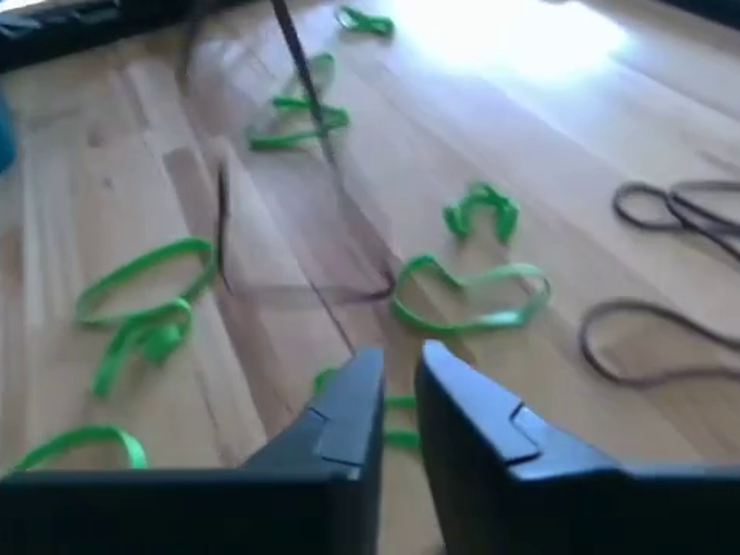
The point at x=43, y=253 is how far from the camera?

About 26.9 centimetres.

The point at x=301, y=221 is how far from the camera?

About 26.9 centimetres.

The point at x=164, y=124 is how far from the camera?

About 35.0 centimetres.

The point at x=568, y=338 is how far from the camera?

About 20.7 centimetres.

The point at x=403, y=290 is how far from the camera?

About 23.1 centimetres.

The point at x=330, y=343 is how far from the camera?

About 21.5 centimetres.

